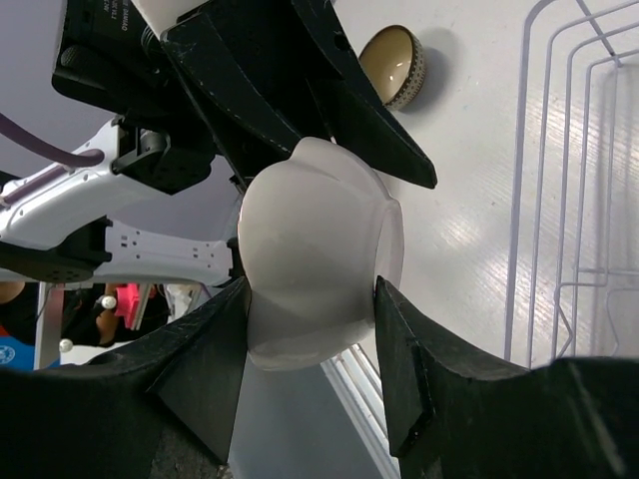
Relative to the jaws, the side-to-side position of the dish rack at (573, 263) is 24 cm to the right.
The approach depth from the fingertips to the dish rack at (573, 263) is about 14 cm.
